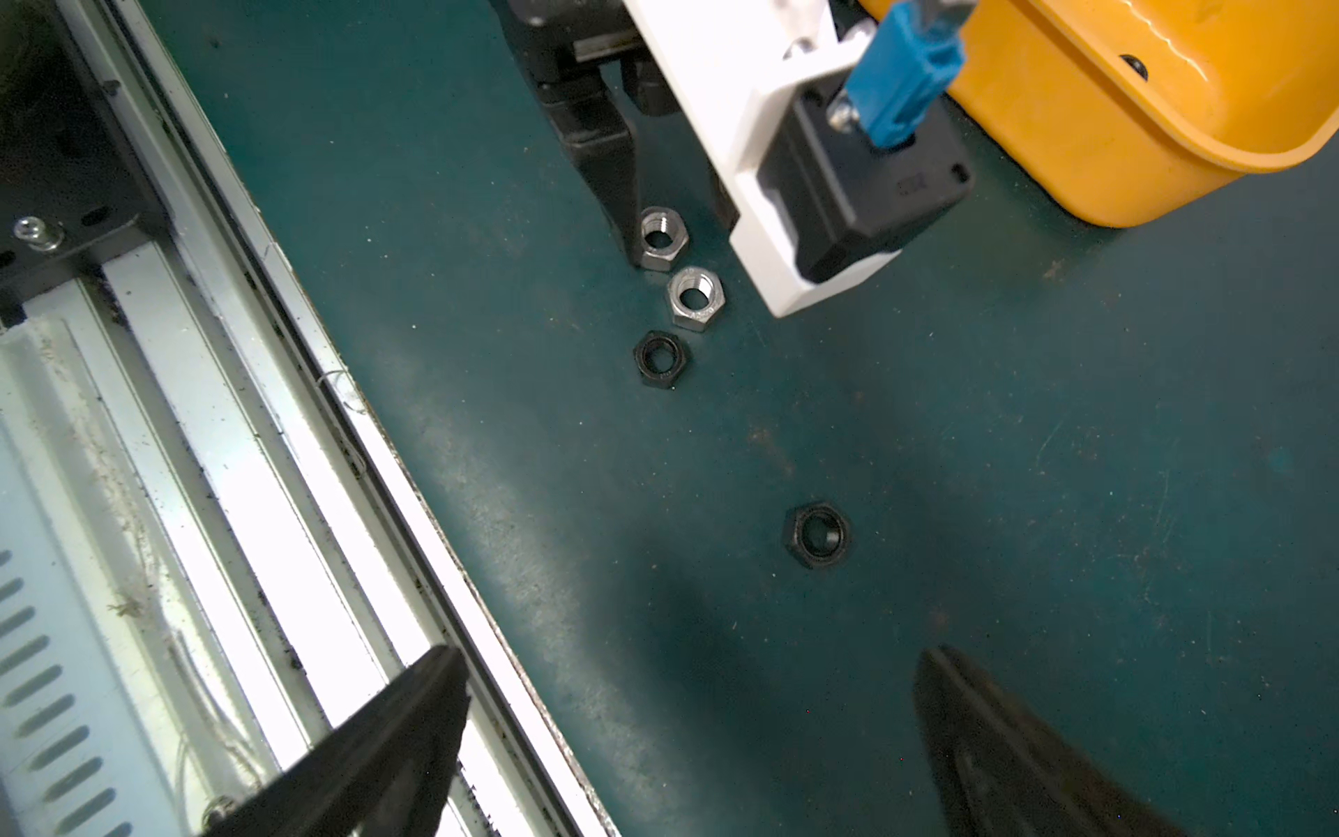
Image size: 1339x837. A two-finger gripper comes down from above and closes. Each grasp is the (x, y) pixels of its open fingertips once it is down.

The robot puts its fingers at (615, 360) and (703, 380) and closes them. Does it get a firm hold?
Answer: Yes

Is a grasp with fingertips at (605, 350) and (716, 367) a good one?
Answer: Yes

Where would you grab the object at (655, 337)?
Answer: [[612, 354], [709, 373]]

